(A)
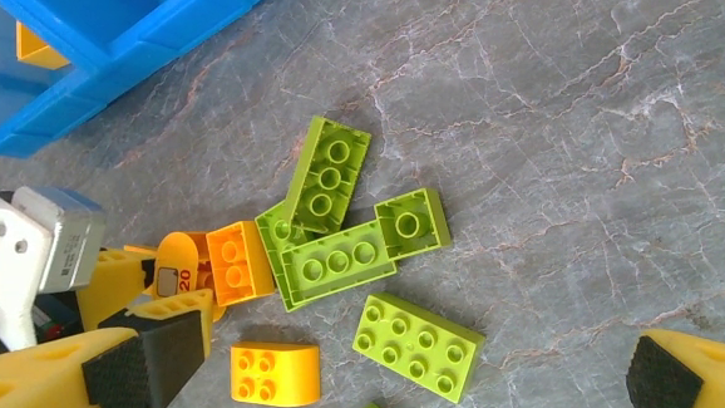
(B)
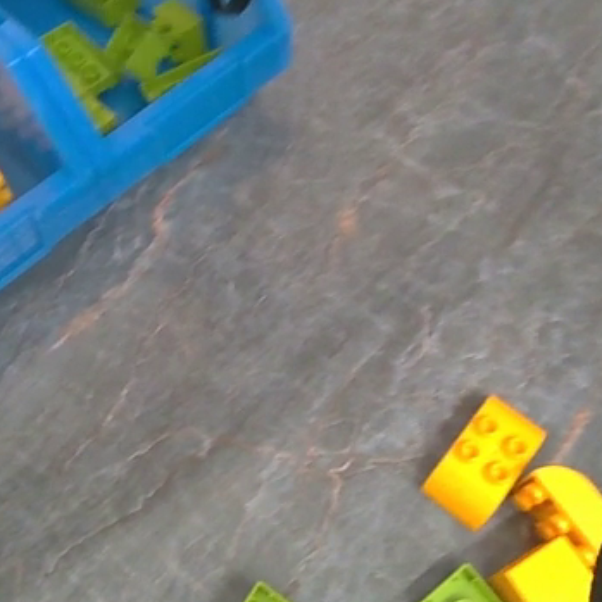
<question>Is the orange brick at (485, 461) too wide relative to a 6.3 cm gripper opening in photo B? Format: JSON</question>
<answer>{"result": false}</answer>
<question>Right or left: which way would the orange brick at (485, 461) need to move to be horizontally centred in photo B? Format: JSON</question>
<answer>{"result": "left"}</answer>
